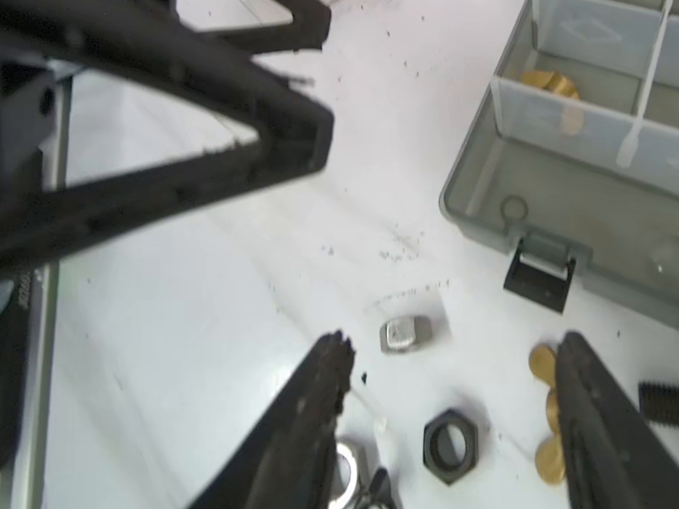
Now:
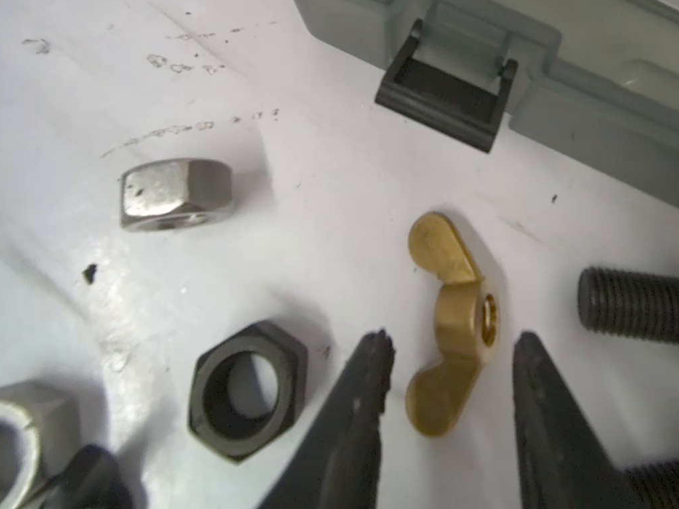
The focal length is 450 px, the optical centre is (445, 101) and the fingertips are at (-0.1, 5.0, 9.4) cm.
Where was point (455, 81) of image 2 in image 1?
[542, 273]
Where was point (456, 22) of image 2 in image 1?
[540, 241]
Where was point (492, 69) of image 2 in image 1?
[562, 264]
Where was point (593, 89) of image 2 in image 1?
[613, 277]
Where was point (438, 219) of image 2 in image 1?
[545, 348]
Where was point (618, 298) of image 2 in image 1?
[657, 401]
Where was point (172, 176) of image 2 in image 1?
[408, 326]
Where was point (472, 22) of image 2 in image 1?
[547, 241]
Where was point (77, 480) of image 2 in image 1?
[376, 488]
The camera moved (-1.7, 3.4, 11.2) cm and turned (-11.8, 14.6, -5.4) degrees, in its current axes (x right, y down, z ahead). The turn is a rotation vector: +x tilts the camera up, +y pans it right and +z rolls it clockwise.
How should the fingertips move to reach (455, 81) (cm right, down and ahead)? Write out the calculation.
Match in image 1: (542, 273)
Lens distortion: small, but non-square pixels can throw off triangulation
Estimated depth ≈ 10.3 cm
Right of the camera = (x − centre x) × depth ÷ focal length = (455 − 445) × 10.3 ÷ 450 = 0.2 cm
Down from the camera = (y − centre y) × depth ÷ focal length = (81 − 101) × 10.3 ÷ 450 = -0.5 cm
Offset = (right, down, depth) − fingertips = (0.2, -0.5, 10.3) − (-0.1, 5.0, 9.4) = (0.3, -5.5, 0.9) cm
Would closing now pinch that exact spot? no
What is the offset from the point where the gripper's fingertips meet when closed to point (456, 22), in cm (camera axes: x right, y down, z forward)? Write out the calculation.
Match in image 1: (540, 241)
Lens distortion: small, but non-square pixels can throw off triangulation
Estimated depth ≈ 10.0 cm
Right of the camera ≈ 0.2 cm
Down from the camera ≈ -1.6 cm
Offset = (right, down, depth) − fingertips = (0.2, -1.6, 10.0) − (-0.1, 5.0, 9.4) = (0.3, -6.6, 0.6) cm
Would closing now pinch that exact spot? no
